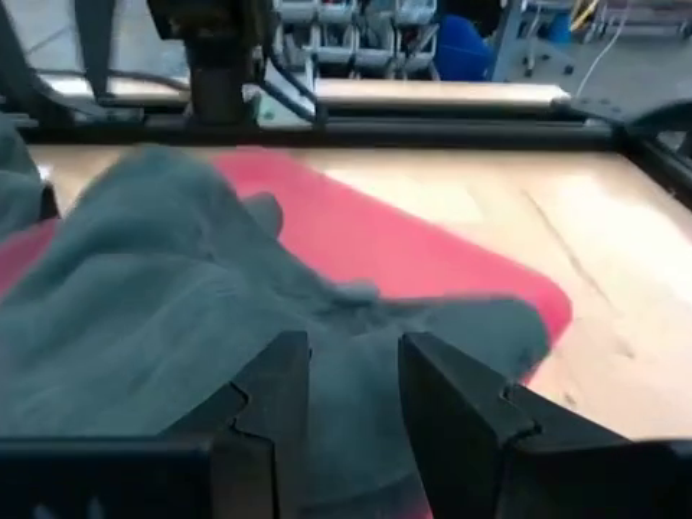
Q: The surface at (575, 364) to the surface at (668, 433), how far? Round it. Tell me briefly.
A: About 0.05 m.
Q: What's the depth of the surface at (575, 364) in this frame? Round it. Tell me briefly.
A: 0.24 m.
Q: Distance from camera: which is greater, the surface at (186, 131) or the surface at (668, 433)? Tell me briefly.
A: Looks like the surface at (186, 131).
